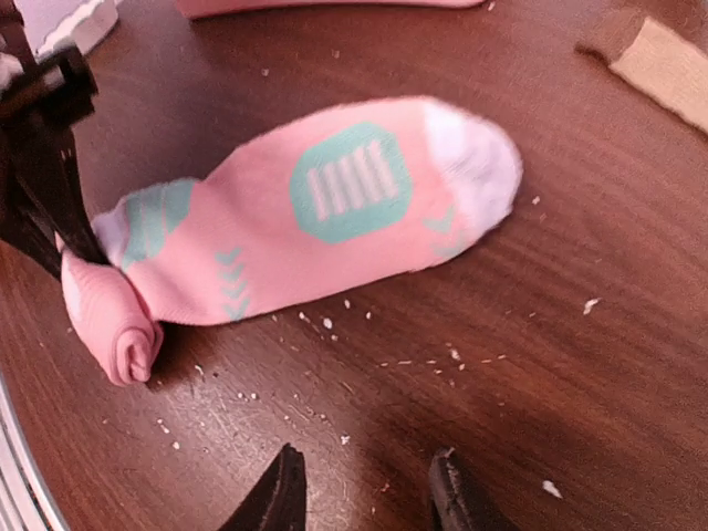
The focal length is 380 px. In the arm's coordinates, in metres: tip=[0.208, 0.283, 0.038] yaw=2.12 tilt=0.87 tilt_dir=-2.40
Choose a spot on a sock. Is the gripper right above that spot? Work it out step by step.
Sock: at (352, 196)
Spot straight below the gripper: (385, 455)
Gap right in the picture: about -0.008 m
Gap up in the picture: about 0.099 m
Picture right, in the arm's axes = (cos(yaw), sin(yaw)) = (cos(2.12), sin(2.12)) = (-0.522, 0.853)
Picture up, in the arm's axes = (-sin(yaw), cos(yaw)) = (-0.853, -0.522)
Move = gap right * picture right + gap up * picture up = -0.008 * (-0.522, 0.853) + 0.099 * (-0.853, -0.522) = (-0.080, -0.059) m
New position = tip + move = (0.208, 0.283) + (-0.080, -0.059) = (0.128, 0.224) m
Length of the move = sqrt((-0.080)^2 + (-0.059)^2) = 0.099 m
Lined up (within 0.02 m)? 0.099 >= 0.02, so no
